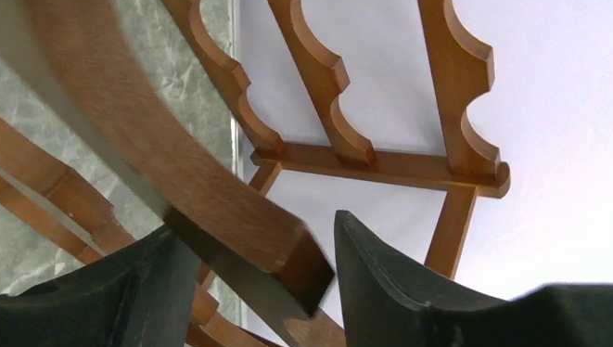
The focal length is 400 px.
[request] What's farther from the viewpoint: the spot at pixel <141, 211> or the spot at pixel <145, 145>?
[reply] spot at pixel <141, 211>
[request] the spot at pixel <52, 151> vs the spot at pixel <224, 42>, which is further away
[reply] spot at pixel <224, 42>
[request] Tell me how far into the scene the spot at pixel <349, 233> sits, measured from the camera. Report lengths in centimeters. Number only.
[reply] 11.6
